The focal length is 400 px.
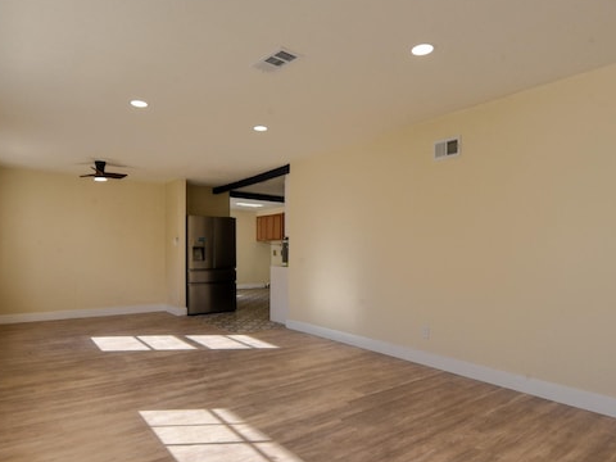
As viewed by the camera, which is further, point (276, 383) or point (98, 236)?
point (98, 236)

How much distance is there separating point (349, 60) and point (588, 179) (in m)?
2.04

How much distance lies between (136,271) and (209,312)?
5.55 feet

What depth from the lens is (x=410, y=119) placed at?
14.0 feet

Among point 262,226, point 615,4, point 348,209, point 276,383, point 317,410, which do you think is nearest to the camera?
point 615,4

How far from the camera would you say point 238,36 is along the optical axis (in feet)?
8.54

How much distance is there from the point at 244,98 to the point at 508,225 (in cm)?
262

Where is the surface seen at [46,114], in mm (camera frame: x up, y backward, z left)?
(1162, -4067, 2614)

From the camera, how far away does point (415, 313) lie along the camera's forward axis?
4348 millimetres

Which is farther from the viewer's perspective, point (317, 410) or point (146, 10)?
point (317, 410)

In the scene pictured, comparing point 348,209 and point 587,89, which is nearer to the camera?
point 587,89

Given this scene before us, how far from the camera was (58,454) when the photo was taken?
2419 millimetres

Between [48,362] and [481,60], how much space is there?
16.8 ft

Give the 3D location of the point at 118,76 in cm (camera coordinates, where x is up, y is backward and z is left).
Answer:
(121, -318, 148)

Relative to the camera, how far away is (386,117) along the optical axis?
13.7ft

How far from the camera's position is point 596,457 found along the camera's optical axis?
2.35 m

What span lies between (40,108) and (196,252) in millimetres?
4083

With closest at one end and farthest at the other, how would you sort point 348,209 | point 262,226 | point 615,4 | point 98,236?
point 615,4, point 348,209, point 98,236, point 262,226

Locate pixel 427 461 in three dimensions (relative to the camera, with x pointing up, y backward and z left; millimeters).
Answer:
(-1326, -2305, -692)

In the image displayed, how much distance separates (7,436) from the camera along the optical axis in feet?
8.72

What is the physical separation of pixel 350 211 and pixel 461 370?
7.48 feet

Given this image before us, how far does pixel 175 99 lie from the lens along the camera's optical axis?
3.66 m

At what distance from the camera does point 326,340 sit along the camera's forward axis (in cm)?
536
